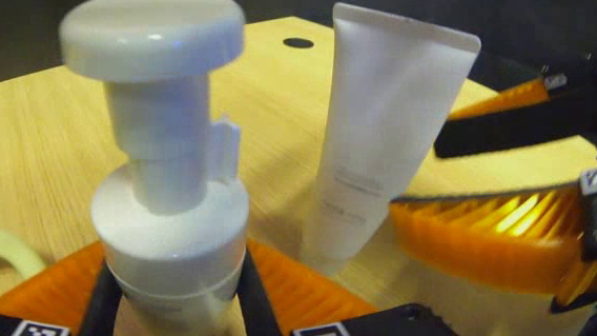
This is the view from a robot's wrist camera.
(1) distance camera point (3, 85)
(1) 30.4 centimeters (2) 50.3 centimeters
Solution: 1
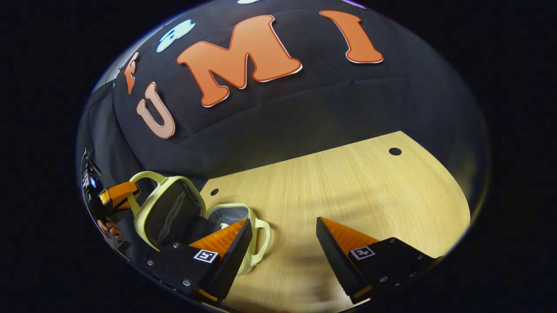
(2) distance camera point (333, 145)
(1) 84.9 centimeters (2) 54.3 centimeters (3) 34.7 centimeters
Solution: 2
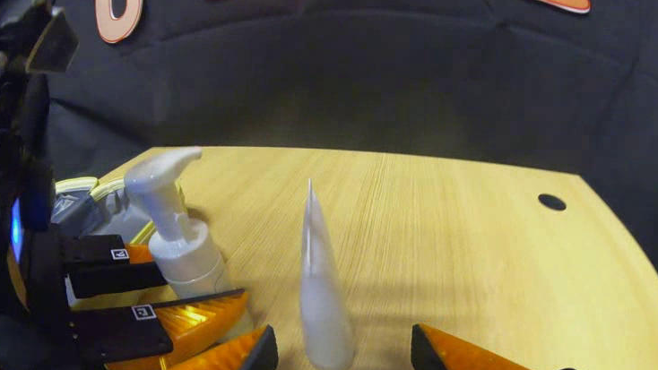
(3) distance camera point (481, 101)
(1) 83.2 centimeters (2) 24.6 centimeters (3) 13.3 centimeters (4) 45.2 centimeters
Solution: 4
